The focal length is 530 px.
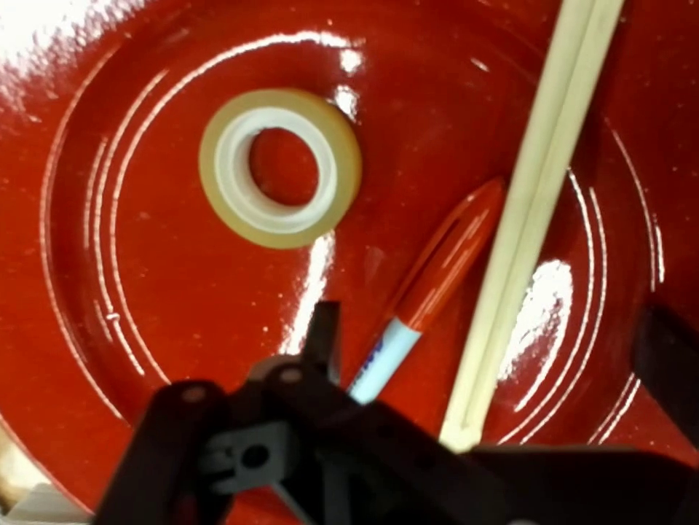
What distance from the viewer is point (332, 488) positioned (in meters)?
0.096

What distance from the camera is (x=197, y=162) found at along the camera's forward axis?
0.556ft

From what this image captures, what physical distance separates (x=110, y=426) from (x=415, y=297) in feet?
0.416

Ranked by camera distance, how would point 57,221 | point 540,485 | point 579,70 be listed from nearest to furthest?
point 540,485
point 579,70
point 57,221

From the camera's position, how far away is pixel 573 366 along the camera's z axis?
170mm

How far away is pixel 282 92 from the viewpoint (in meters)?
0.150

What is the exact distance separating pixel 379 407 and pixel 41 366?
0.152 m

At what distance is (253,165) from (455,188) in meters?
0.062

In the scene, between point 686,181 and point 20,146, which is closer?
point 686,181

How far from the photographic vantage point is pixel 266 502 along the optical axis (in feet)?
0.685

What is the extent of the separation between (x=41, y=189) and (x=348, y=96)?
4.03 inches

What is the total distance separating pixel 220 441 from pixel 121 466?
0.065ft

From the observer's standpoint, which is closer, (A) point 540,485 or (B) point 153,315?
(A) point 540,485

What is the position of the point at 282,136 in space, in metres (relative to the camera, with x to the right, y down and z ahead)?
(-0.020, -0.037, 0.160)

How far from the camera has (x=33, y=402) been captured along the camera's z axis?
0.201 metres

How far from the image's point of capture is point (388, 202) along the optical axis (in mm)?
163

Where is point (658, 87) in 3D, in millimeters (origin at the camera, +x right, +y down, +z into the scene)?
(82, -47, 137)

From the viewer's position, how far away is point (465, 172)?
0.509 feet

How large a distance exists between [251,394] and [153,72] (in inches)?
4.05

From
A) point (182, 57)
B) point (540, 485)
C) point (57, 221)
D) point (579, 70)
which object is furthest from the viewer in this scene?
point (57, 221)

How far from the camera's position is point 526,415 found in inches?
7.09

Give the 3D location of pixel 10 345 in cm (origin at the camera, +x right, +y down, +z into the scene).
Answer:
(-11.6, 2.8, 19.3)

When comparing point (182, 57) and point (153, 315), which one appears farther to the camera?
point (153, 315)
